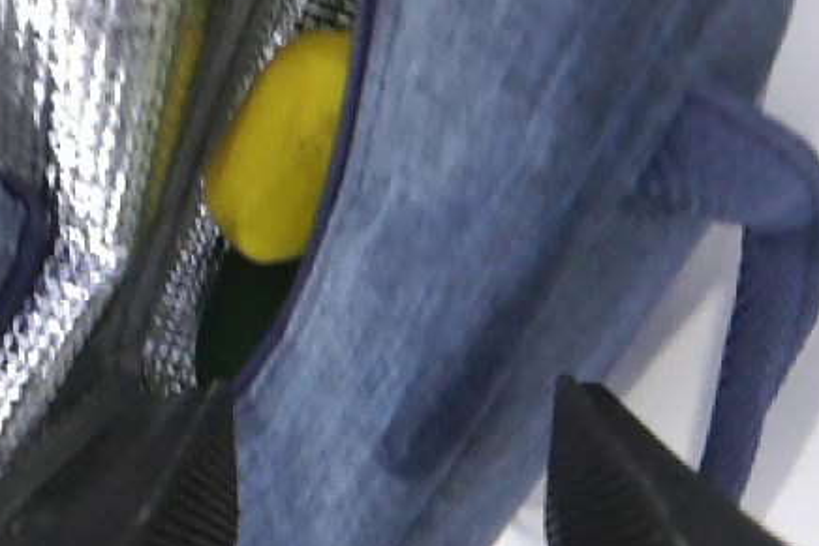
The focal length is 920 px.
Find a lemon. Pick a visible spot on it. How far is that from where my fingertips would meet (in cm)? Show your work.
Where the fingertips would meet: at (386, 443), depth ≈ 12.1 cm
Lemon: at (267, 173), depth ≈ 25.5 cm
Forward = object depth − fingertip depth = 25.5 − 12.1 = 13.4 cm
Right of the fingertips ≈ -3.4 cm
Down from the fingertips ≈ -4.7 cm
Total distance = √(forward² + right² + down²) = √(13.4² + (-3.4)² + (-4.7)²) = 14.6 cm
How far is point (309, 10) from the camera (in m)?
0.260
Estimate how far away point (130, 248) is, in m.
0.231
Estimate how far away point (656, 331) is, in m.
0.252
